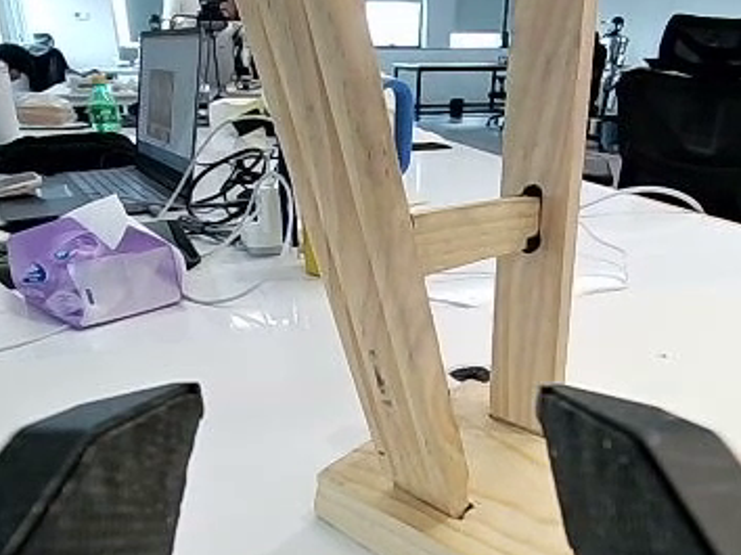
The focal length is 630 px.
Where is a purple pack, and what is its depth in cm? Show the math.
Position in the image: (88, 275)
Edge pixels: (14, 286), (170, 243)
Size in pixels = sqrt((170 - 14)**2 + (286 - 243)**2) = 162 px
Actual size ~ 14.0 cm
Depth = focal length * actual size / size in pixels = 630 * 14.0 / 162 = 54.4 cm
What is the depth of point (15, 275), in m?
0.560
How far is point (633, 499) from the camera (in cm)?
6.9
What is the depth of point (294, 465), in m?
0.344
